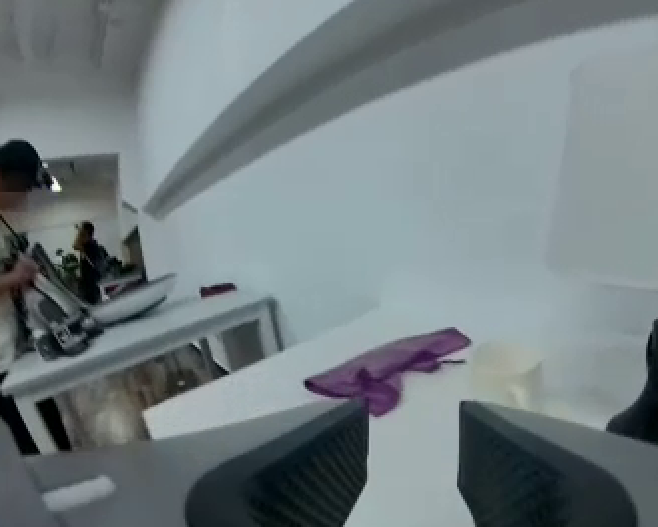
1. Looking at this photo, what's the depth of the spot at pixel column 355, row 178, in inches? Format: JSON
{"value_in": 31.6}
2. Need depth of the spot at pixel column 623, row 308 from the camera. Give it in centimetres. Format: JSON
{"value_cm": 34.2}
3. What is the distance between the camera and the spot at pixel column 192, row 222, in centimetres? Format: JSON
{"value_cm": 204.3}
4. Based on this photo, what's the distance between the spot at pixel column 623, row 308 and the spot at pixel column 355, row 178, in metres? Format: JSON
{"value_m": 0.690}
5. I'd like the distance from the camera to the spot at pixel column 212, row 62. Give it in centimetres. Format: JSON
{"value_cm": 110.3}
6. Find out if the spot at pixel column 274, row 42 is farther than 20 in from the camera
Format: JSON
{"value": true}
